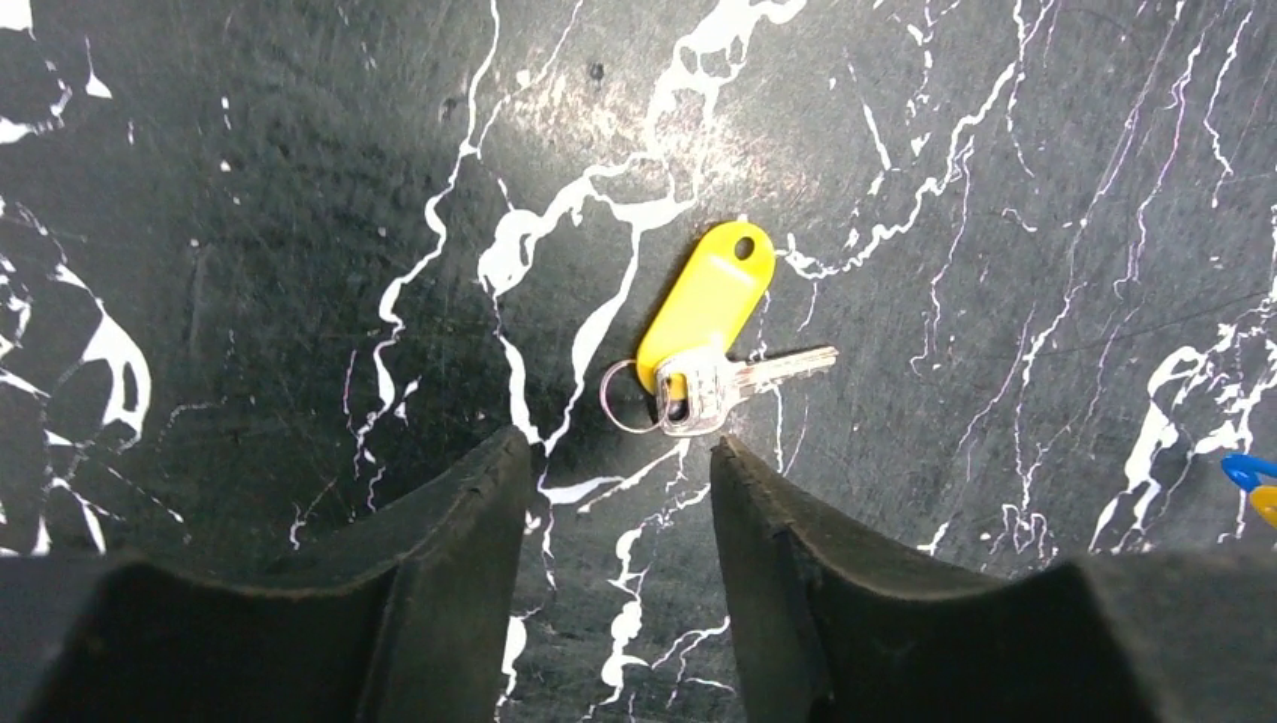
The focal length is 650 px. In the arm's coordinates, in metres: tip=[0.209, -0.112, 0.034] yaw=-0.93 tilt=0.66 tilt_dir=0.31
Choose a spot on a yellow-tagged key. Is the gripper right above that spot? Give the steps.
Yellow-tagged key: at (729, 270)
Where the gripper would land: (598, 416)
Gap right in the image: about 0.032 m
Gap up in the image: about 0.037 m
Image right, in the arm's axes = (cos(yaw), sin(yaw)) = (cos(-0.93), sin(-0.93)) = (0.598, -0.802)
Image up, in the arm's axes = (-sin(yaw), cos(yaw)) = (0.802, 0.598)
Move = gap right * image right + gap up * image up = 0.032 * (0.598, -0.802) + 0.037 * (0.802, 0.598) = (0.049, -0.004) m
Goal = tip + move = (0.209, -0.112) + (0.049, -0.004) = (0.258, -0.116) m
Distance to move = sqrt(0.049^2 + (-0.004)^2) = 0.049 m
Lined up (within 0.02 m)? 0.049 >= 0.02, so no
